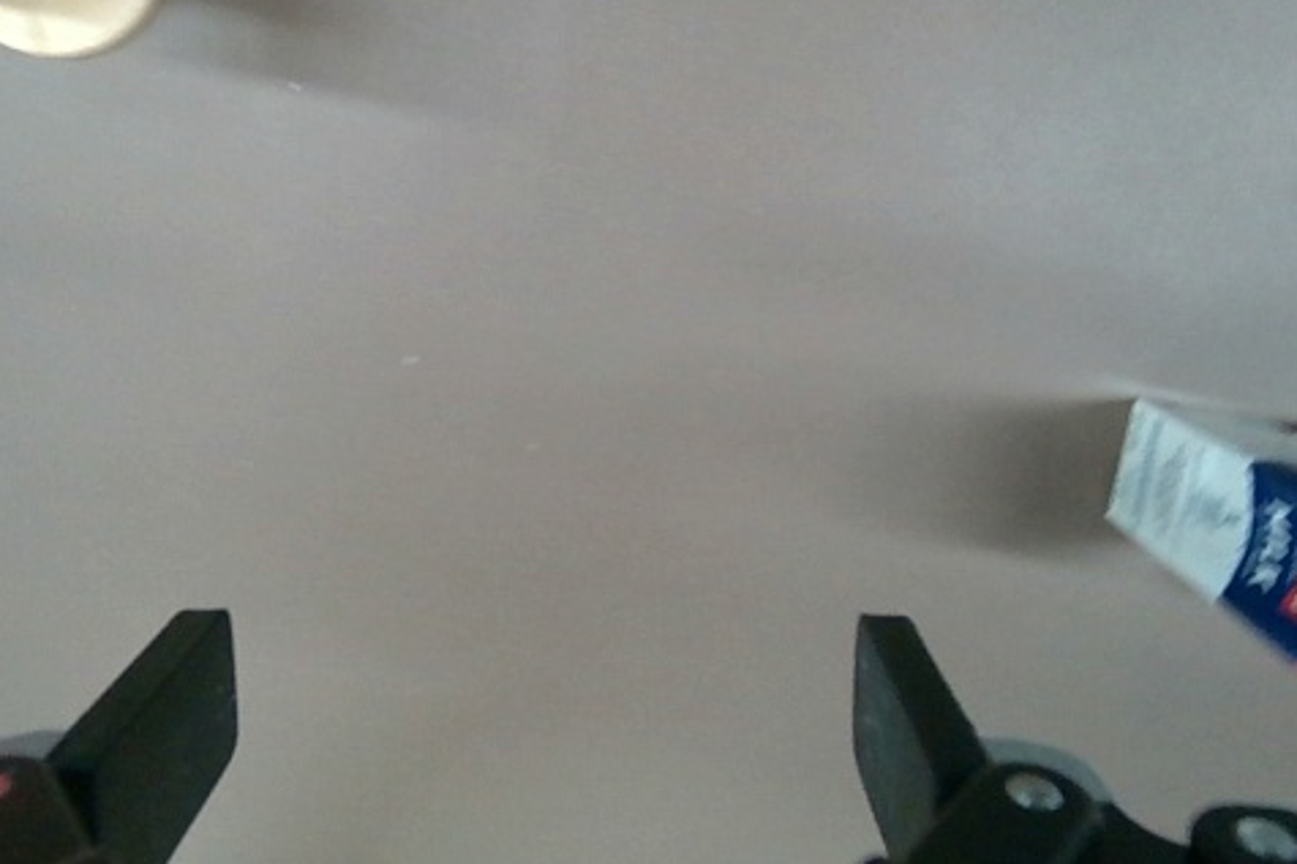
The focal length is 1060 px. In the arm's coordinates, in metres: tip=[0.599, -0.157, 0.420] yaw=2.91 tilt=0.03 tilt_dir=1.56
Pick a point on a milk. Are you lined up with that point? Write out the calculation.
Milk: pixel (1284, 543)
Spot straight below the gripper: (588, 303)
Offset right in the picture ~ 0.302 m
Offset up in the picture ~ -0.090 m
Picture right, in the arm's axes = (cos(yaw), sin(yaw)) = (cos(2.91), sin(2.91)) = (-0.973, 0.230)
Picture up, in the arm's axes = (-sin(yaw), cos(yaw)) = (-0.230, -0.973)
Move = offset right * picture right + offset up * picture up = 0.302 * (-0.973, 0.230) + (-0.090) * (-0.230, -0.973) = (-0.273, 0.157) m
Goal = tip + move = (0.599, -0.157) + (-0.273, 0.157) = (0.326, 0.000) m
Distance to move = sqrt((-0.273)**2 + 0.157**2) = 0.315 m
Lined up (within 0.02 m)? 0.315 >= 0.02, so no
